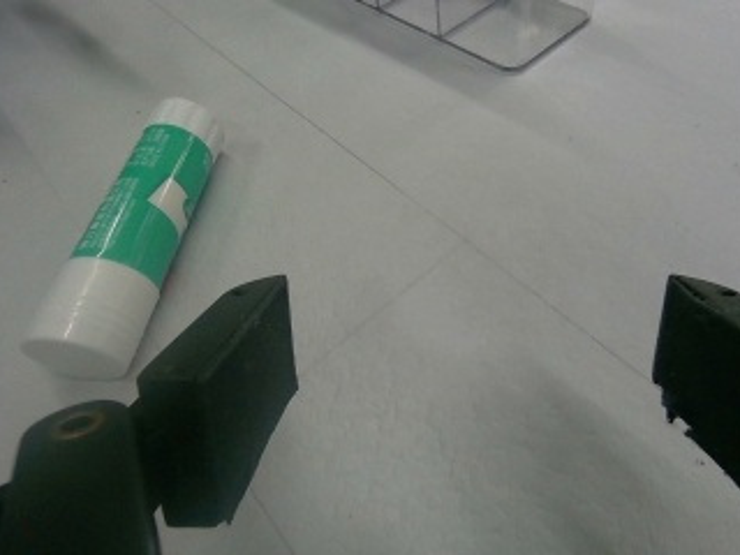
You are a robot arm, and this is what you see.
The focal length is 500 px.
### How long is the glue stick at its longest point (m)? Just the number.
0.098

### Give the depth of the glue stick relative to the camera. Give it in m. Just the number.
0.128

